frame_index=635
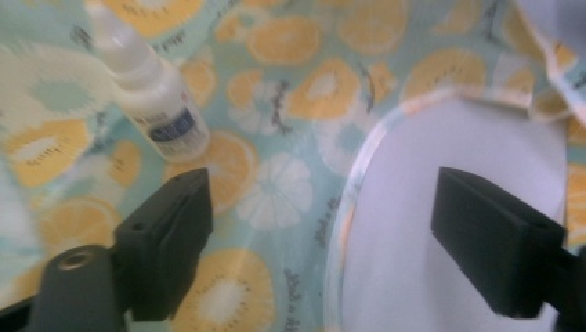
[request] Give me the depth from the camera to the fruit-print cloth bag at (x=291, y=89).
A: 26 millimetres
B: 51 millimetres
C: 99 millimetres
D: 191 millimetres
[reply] D
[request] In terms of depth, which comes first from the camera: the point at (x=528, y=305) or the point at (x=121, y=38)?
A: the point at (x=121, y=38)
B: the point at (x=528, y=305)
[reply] B
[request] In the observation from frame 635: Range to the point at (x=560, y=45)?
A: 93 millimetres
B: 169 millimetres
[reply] B
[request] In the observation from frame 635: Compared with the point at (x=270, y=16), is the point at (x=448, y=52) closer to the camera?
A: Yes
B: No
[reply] A
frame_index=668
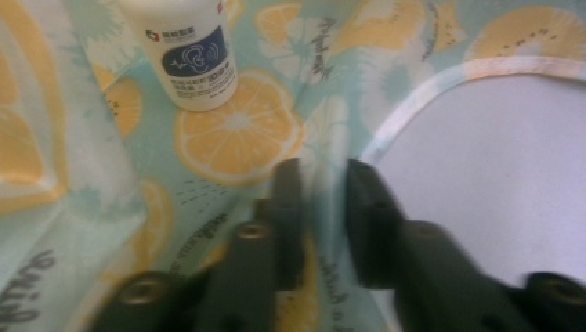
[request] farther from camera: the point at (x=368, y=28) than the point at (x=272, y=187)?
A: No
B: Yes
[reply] B
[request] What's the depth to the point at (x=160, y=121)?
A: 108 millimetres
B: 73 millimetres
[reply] A
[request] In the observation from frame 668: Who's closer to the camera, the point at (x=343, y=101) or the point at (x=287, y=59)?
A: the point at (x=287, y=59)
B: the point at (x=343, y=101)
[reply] B
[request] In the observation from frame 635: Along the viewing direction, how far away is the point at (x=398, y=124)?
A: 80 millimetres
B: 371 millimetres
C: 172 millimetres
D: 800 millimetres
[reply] C
